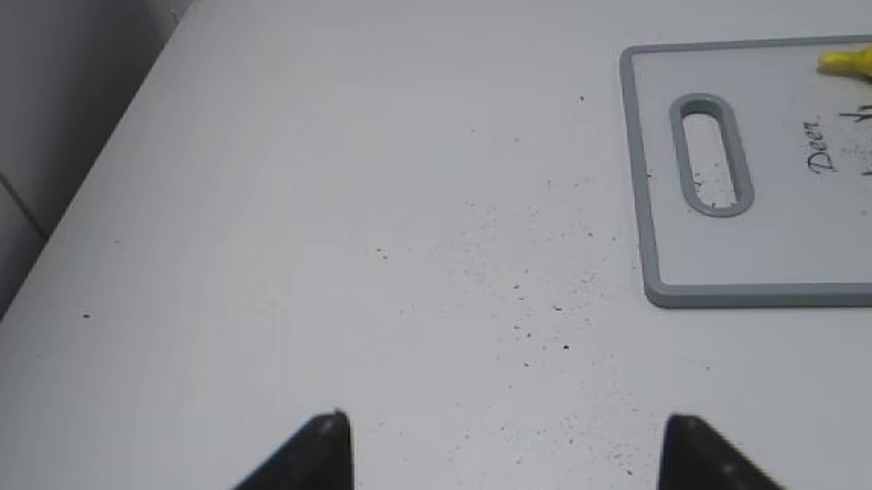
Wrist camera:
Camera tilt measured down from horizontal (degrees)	48 degrees
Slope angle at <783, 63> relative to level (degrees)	1 degree
